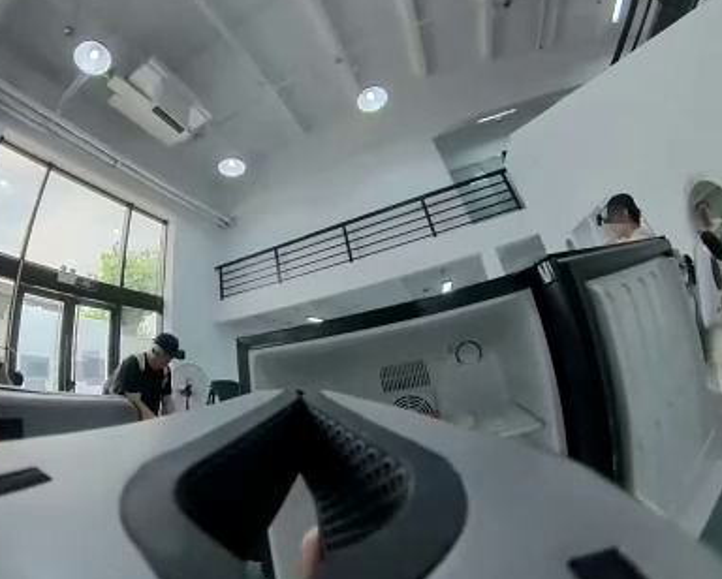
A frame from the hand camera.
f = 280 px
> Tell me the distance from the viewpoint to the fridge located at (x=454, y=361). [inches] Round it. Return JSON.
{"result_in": 20}
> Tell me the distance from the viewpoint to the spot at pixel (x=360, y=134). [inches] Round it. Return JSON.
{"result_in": 198}
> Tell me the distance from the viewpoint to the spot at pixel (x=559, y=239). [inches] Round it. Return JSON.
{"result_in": 129}
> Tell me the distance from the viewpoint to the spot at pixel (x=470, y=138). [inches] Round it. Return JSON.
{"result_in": 189}
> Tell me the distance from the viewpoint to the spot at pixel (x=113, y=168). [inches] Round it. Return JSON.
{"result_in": 126}
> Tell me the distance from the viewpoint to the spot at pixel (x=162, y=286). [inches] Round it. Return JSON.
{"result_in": 165}
